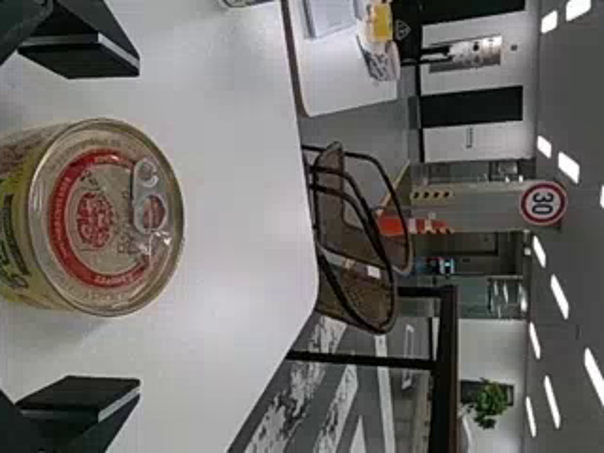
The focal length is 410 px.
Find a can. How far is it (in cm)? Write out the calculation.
Pixel: (89, 216)
Endpoints: (89, 121), (89, 312)
Apparent span = 312 - 121 = 191 px
True span ≈ 6.9 cm
Distance from the camera = focal length * true span / apparent span = 410 * 6.9 / 191 = 14.8 cm
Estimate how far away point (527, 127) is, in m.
7.626
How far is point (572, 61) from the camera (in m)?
5.734
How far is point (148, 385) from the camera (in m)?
0.213
